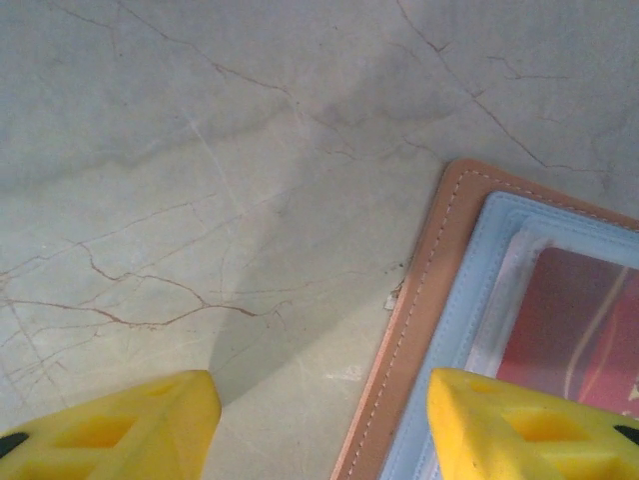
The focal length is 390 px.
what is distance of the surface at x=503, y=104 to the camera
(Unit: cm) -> Somewhere near 10.0 cm.
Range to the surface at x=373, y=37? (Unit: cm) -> Close to 8.7 cm.
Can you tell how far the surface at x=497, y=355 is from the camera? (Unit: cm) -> Somewhere near 10.1 cm.
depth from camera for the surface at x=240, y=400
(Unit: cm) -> 9.5 cm.
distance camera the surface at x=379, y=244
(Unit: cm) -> 9.7 cm, roughly.
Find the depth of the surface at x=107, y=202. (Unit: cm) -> That's 7.8 cm.
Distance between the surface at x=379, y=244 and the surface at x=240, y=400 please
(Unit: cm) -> Estimated: 5.1 cm.
